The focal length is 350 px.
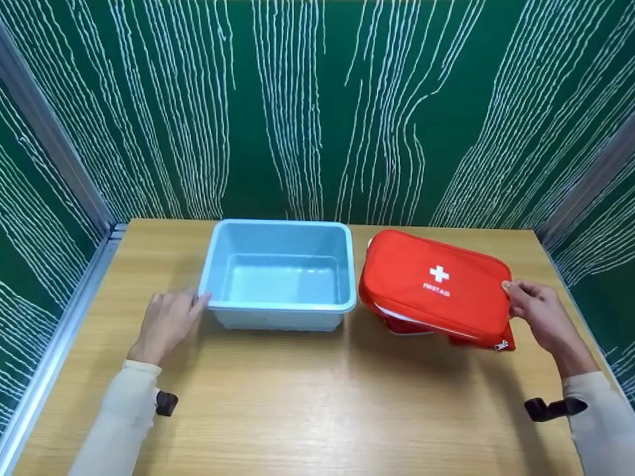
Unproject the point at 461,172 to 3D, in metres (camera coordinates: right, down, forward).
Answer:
(0.338, -0.153, 0.830)

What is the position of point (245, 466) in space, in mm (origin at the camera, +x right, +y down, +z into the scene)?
(-121, 384, 579)

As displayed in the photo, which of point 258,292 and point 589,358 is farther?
point 258,292

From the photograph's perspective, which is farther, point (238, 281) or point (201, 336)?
point (238, 281)

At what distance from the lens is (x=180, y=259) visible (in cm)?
83.6

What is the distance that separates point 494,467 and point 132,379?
0.602 meters

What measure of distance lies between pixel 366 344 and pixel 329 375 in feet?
0.352

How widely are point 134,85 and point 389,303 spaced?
617 millimetres

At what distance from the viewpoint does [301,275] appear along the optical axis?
33.20 inches

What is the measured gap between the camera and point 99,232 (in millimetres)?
923

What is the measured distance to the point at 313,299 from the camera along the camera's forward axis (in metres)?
0.795

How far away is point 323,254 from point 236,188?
27.4 centimetres

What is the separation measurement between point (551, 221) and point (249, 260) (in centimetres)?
79.7

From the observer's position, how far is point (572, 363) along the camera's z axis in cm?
49.1

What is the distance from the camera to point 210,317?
0.751 meters

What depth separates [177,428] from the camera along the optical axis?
608 mm

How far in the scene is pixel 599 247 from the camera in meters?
0.829

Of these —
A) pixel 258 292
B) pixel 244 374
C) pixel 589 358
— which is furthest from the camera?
pixel 258 292

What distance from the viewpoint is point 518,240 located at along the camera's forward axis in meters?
0.930

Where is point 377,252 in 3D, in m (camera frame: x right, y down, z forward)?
(0.104, 0.026, 0.610)

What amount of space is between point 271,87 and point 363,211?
1.307ft

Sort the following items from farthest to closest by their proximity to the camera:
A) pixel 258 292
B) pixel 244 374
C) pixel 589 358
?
1. pixel 258 292
2. pixel 244 374
3. pixel 589 358
